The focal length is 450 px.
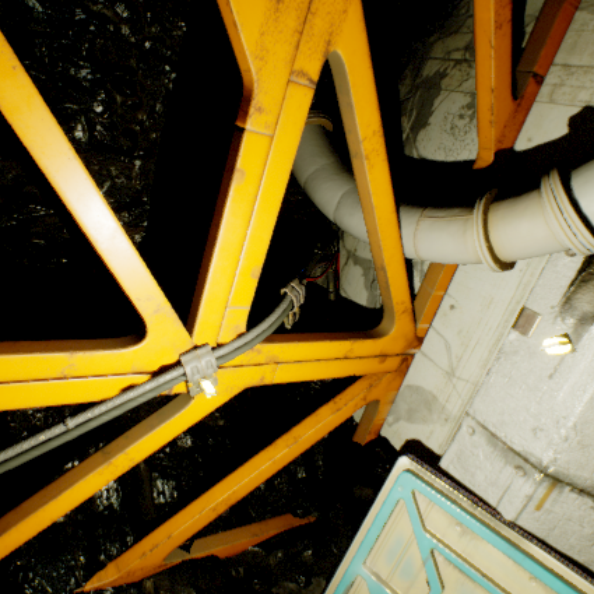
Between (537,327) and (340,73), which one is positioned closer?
(340,73)

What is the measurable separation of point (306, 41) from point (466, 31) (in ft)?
8.53

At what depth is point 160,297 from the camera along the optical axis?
2.76m

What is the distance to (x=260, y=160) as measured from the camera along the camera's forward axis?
2712 millimetres

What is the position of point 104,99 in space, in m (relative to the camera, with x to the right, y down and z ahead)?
(-1.60, -1.64, 3.43)

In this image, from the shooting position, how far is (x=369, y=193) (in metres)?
3.38

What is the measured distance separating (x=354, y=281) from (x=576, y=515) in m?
2.88

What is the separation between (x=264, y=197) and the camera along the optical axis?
2.85 m

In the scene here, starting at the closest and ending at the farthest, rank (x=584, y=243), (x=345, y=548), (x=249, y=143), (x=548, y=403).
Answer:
(x=249, y=143), (x=584, y=243), (x=548, y=403), (x=345, y=548)

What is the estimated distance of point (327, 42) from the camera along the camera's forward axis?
259 cm

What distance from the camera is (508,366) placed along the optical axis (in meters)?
3.63

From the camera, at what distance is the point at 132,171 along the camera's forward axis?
3.90m

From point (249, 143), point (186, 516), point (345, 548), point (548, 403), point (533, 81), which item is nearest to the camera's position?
point (249, 143)

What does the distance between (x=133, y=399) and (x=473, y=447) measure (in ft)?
8.79

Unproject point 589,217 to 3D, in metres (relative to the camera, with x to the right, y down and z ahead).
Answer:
(1.76, -0.51, 2.99)

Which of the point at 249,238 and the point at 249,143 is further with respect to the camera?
the point at 249,238

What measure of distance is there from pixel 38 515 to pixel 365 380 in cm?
306

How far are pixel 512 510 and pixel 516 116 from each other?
10.0 ft

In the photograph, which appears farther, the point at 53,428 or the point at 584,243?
the point at 584,243

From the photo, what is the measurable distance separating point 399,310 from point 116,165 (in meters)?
2.88

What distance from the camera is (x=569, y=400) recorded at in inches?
131

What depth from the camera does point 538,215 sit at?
314cm

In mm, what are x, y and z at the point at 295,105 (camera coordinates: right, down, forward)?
(-23, -1167, 2666)
